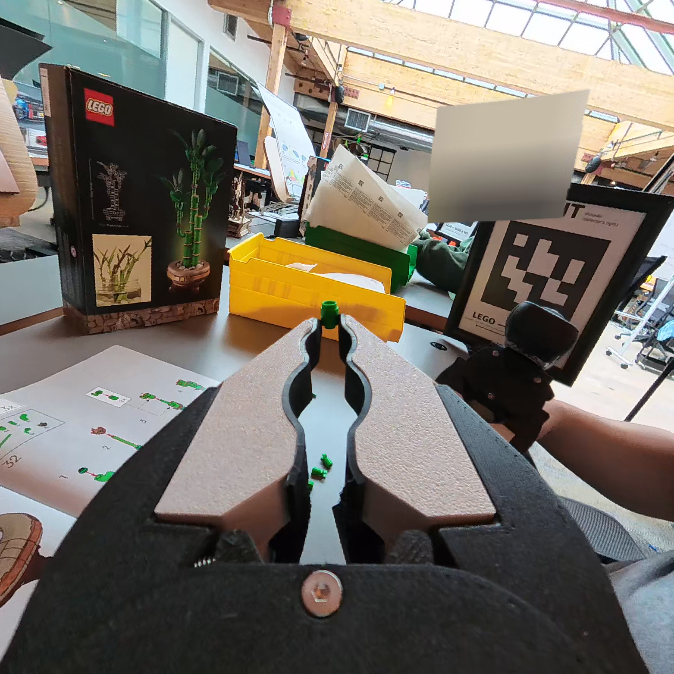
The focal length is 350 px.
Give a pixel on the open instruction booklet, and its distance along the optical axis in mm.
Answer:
[75,421], 288 mm

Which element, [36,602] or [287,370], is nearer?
[36,602]

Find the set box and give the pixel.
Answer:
[142, 224]

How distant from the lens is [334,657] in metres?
0.042

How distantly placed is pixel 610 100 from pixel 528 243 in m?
6.312

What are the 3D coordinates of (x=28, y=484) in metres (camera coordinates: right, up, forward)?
(-0.210, -0.101, 0.229)

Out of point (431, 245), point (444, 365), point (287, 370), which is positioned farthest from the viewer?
point (431, 245)

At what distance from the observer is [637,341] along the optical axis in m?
4.264

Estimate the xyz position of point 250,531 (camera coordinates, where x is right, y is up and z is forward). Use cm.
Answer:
(-1.7, -3.8, 6.6)

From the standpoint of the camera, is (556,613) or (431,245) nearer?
(556,613)

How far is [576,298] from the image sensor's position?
0.586 m

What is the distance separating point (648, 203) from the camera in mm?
506

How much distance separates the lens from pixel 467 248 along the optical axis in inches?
43.75

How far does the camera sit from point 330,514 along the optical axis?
276 millimetres

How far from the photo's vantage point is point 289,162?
1.380 metres

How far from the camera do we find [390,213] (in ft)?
2.717

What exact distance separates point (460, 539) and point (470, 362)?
0.283 m

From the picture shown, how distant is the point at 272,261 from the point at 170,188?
0.309m

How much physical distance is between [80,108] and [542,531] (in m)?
0.453
